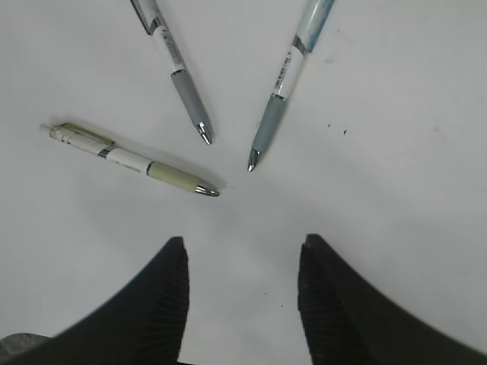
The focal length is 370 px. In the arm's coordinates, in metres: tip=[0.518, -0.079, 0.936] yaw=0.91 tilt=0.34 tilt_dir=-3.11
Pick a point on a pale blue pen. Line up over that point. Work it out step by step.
Pale blue pen: at (293, 64)
Going straight down, the gripper lands at: (283, 169)
Error right in the image ≈ 0.006 m
Error up in the image ≈ 0.072 m
Image right, in the arm's axes = (cos(yaw), sin(yaw)) = (cos(0.91), sin(0.91)) = (0.614, 0.790)
Image up, in the arm's axes = (-sin(yaw), cos(yaw)) = (-0.790, 0.614)
Move = error right × image right + error up × image up = 0.006 × (0.614, 0.790) + 0.072 × (-0.790, 0.614) = (-0.053, 0.049) m
Target = tip + move = (0.518, -0.079) + (-0.053, 0.049) = (0.465, -0.030) m
Distance to move = √((-0.053)² + 0.049²) = 0.072 m
Lined up to begin with (within 0.02 m)? 0.072 ≥ 0.02, so no
